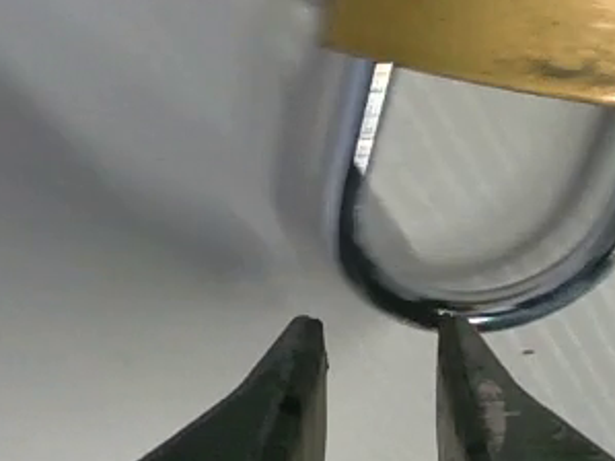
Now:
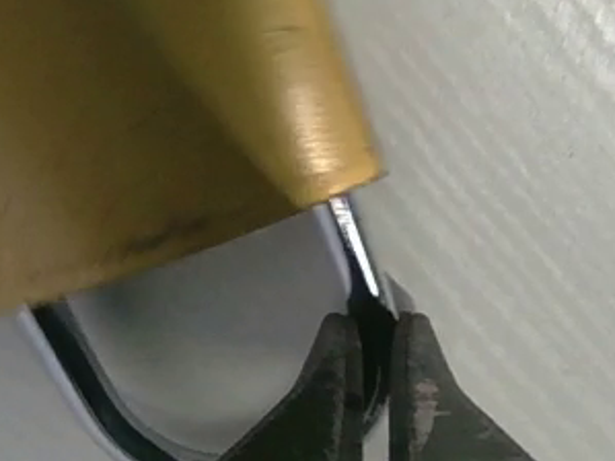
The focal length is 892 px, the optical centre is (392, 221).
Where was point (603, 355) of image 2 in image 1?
out of view
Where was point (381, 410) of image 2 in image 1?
on the gripper
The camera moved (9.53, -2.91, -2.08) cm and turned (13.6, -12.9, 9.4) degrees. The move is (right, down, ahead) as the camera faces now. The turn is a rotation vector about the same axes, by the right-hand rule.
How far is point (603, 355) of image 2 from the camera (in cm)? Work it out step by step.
In image 1: out of view, so can't triangulate
Depth by eye ~ 15.4 cm
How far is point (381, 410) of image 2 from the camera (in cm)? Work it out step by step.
In image 1: it moves with the camera, so can't triangulate
Depth by eye ~ 10.2 cm
